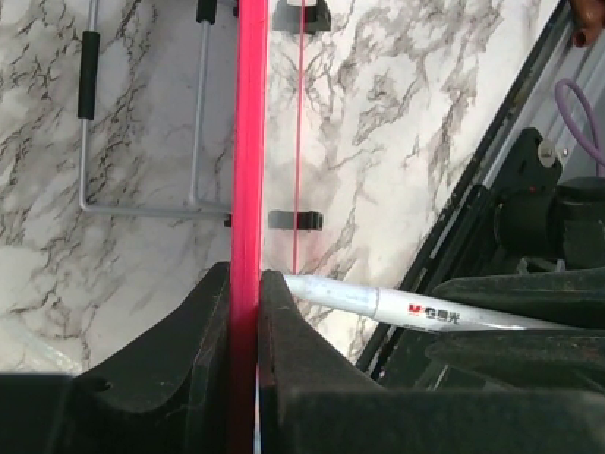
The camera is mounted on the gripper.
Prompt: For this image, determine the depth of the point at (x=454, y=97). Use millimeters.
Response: 533

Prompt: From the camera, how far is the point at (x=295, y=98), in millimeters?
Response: 434

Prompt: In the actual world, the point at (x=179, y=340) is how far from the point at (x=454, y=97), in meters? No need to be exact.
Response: 0.49

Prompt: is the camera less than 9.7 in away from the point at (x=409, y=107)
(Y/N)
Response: N

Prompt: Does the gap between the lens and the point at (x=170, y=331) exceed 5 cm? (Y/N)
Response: Y

